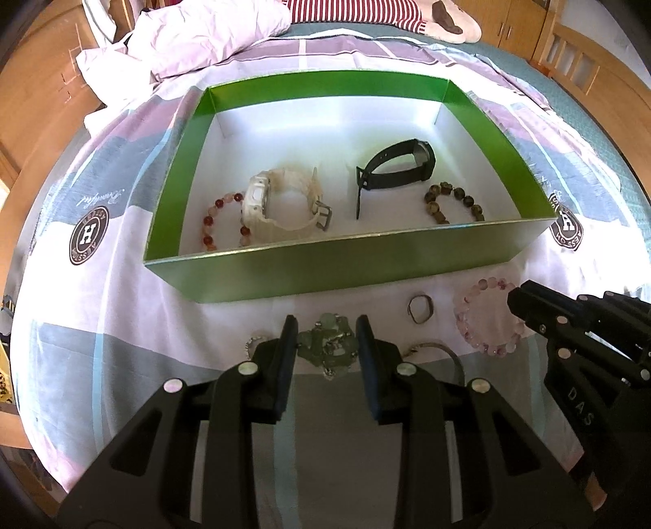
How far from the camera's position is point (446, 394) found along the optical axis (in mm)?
66

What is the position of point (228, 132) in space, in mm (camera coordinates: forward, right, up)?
(246, -112, 145)

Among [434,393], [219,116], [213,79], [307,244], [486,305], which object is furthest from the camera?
[213,79]

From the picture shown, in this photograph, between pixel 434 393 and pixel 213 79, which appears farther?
pixel 213 79

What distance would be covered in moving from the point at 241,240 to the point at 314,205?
6.4cm

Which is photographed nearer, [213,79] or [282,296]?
[282,296]

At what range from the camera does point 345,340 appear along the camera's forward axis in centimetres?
11.8

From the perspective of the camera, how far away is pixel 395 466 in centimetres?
11.9

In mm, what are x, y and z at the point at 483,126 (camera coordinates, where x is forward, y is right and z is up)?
(185, 155, 130)

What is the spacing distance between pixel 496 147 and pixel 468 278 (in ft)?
0.418

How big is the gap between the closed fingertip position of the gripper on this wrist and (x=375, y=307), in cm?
5.2

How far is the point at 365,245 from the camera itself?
121 mm

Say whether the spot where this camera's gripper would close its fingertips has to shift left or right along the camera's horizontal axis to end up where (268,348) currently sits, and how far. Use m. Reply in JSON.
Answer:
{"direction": "left", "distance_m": 0.022}

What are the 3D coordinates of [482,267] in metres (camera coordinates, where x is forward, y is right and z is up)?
(0.182, 0.133, -0.008)

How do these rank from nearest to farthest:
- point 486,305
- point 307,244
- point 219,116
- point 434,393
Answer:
point 434,393 → point 307,244 → point 486,305 → point 219,116

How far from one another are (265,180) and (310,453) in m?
0.191

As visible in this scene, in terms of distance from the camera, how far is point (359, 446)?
128 millimetres

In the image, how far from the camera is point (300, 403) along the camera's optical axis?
0.464 feet

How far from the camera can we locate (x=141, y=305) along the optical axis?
16.4cm

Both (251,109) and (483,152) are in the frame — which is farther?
(251,109)

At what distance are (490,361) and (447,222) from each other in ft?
0.396

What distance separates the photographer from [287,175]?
19.7cm

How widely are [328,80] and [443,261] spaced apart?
20.7 cm

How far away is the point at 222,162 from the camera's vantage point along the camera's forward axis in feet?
0.766

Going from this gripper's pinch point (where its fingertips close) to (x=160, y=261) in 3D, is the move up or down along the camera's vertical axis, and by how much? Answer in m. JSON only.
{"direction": "up", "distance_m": 0.033}

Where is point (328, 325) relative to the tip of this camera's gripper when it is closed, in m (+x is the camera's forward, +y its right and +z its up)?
(-0.011, 0.002, 0.002)

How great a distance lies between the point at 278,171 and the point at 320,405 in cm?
17.6
